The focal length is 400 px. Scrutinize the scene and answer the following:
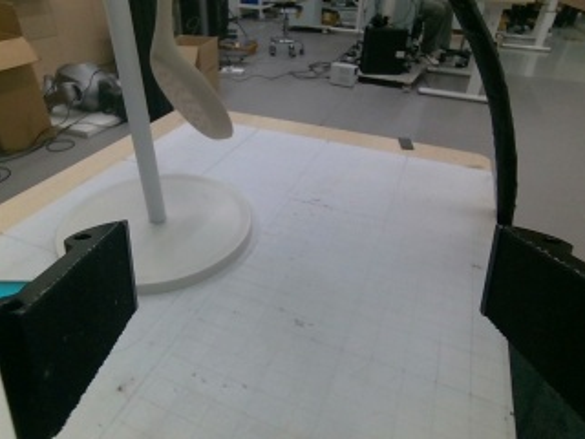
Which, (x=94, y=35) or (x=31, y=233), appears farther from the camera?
(x=94, y=35)

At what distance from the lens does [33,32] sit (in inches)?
93.37

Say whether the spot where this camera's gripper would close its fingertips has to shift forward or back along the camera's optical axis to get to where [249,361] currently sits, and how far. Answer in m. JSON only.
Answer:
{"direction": "forward", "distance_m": 0.191}

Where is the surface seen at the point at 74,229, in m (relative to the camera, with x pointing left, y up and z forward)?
(0.233, -0.011, 0.409)

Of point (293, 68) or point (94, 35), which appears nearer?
point (94, 35)

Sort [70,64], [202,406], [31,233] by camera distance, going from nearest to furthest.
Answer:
[202,406], [31,233], [70,64]

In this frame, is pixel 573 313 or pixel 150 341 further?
pixel 150 341

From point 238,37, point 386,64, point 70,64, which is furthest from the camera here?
point 238,37

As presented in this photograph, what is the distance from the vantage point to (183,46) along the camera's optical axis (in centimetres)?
243.5

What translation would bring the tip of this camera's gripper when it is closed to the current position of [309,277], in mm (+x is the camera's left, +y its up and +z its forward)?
(-14, -48, 273)

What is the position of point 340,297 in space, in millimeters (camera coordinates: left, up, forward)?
(-44, -71, 368)

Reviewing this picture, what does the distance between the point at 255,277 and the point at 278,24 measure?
4892mm

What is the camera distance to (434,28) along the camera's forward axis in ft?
11.625

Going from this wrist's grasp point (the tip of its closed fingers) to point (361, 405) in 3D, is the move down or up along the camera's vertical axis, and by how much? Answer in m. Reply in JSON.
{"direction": "down", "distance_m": 0.123}

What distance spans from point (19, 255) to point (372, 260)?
36.2 centimetres

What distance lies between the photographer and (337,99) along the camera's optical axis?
9.358 feet

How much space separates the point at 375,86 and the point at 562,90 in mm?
1467

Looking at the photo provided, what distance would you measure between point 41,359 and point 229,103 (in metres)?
2.765

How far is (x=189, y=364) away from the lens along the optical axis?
0.298 m

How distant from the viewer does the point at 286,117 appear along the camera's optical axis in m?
2.480

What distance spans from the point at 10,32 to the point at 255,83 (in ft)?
5.409

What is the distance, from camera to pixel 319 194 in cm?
51.7

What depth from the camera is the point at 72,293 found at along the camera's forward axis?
0.219ft

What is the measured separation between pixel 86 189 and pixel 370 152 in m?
0.415

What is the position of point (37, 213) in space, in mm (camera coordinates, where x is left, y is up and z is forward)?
(302, 8, 450)

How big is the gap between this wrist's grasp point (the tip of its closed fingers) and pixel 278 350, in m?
0.223

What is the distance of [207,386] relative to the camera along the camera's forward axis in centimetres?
28.4
